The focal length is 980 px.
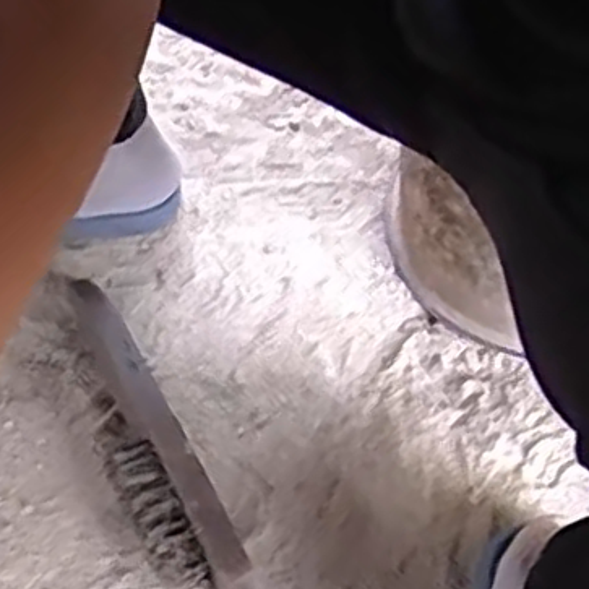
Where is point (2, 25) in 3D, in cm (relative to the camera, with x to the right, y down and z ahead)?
(-9.0, -8.3, 29.7)

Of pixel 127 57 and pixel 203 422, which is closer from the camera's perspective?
pixel 127 57

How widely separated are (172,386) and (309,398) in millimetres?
93

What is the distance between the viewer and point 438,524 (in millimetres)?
625

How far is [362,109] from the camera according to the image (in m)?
0.537

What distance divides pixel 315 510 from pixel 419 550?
0.069 metres

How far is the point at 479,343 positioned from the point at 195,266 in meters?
0.209

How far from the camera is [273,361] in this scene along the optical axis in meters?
0.670

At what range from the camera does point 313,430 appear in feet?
2.157

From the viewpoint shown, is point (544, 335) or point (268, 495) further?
point (268, 495)

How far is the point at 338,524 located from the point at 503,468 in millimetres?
114

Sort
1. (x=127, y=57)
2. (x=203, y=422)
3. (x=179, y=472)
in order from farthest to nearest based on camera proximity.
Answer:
(x=203, y=422), (x=179, y=472), (x=127, y=57)

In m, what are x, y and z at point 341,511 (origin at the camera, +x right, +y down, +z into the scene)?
(0.030, 0.139, 0.625)

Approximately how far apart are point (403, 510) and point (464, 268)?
0.521ft

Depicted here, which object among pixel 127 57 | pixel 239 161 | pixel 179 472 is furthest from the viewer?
pixel 239 161

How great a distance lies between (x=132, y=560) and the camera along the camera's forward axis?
1.975ft

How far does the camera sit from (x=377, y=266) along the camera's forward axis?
711 mm

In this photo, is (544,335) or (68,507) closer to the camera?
(544,335)

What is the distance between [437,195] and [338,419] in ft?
0.545

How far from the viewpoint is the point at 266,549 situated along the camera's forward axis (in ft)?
2.008

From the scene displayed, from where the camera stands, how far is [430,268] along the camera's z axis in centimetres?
67.2

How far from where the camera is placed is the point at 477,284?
2.059 feet

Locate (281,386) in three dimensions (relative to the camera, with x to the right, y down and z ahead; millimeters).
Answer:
(-9, 63, 667)
